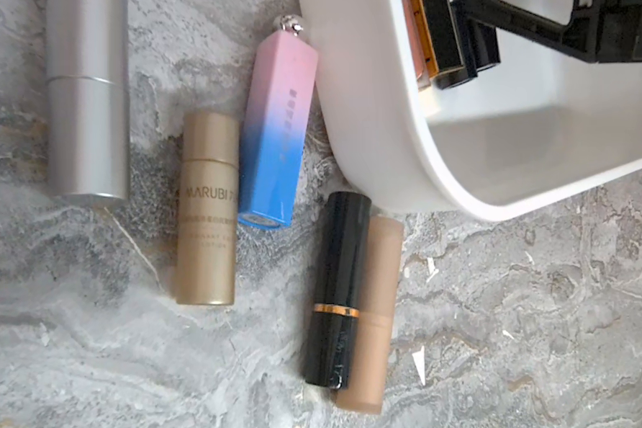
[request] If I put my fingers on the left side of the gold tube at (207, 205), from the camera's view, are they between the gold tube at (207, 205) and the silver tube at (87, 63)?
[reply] yes
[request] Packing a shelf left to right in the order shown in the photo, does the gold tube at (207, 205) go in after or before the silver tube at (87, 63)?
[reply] after
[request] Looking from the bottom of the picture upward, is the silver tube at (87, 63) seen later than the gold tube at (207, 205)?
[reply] yes
